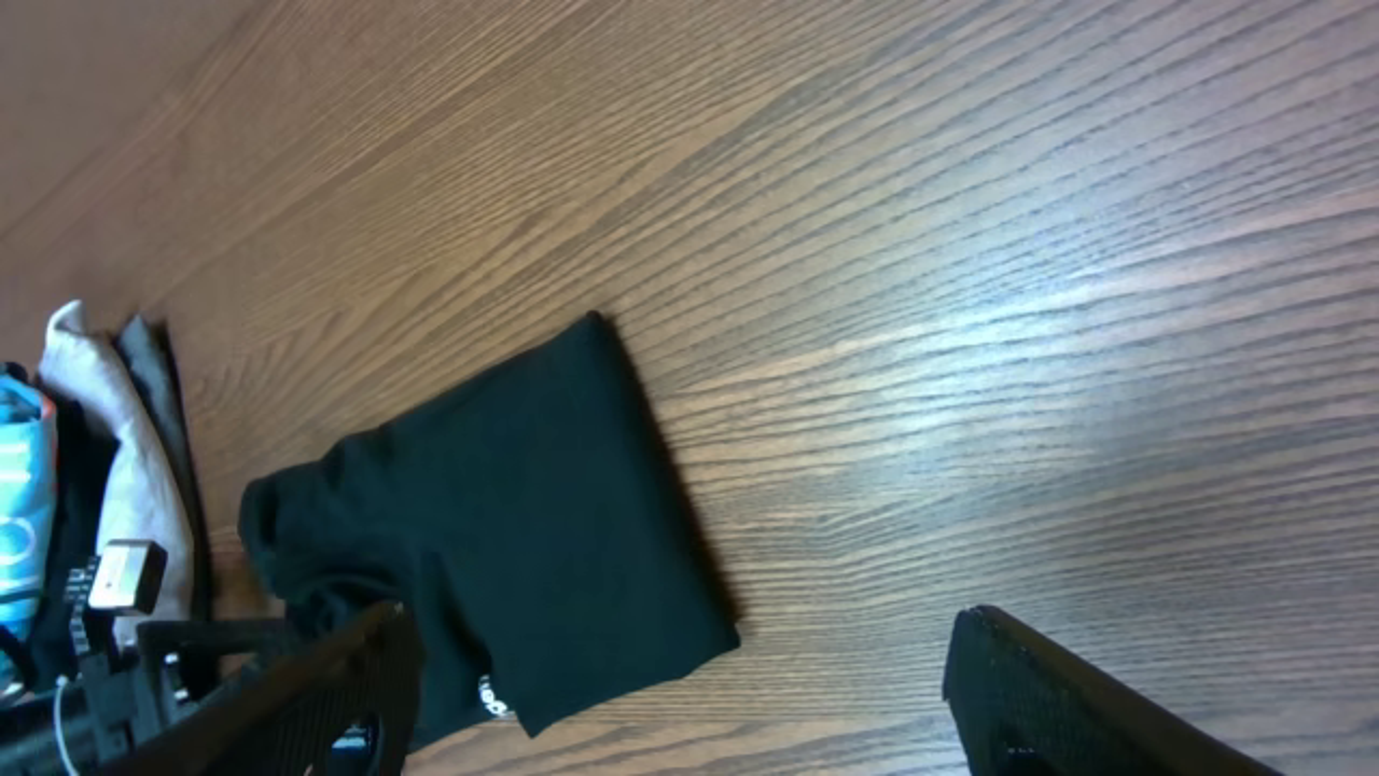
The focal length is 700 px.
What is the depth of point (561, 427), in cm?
36.6
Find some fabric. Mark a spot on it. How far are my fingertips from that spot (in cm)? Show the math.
Where the fingertips would meet: at (682, 642), depth ~ 9.5 cm
Fabric: at (141, 343), depth ~ 57.1 cm
Ahead = object depth - fingertip depth = 57.1 - 9.5 = 47.6 cm
Right of the fingertips ~ -44.8 cm
Down from the fingertips ~ -6.9 cm
Distance = sqrt(ahead**2 + right**2 + down**2) = sqrt(47.6**2 + (-44.8)**2 + (-6.9)**2) = 65.7 cm
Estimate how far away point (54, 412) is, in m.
0.51
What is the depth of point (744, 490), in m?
0.33
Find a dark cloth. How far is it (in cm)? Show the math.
Location: (496, 509)
Edges: (414, 409), (566, 714)
Size in pixels = sqrt((566 - 414)**2 + (714 - 409)**2) = 341 px
Real size ~ 19.5 cm
Distance from the camera = focal length * real size / size in pixels = 700 * 19.5 / 341 = 40.0 cm
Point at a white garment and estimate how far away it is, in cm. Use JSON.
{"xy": [82, 376], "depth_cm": 54.7}
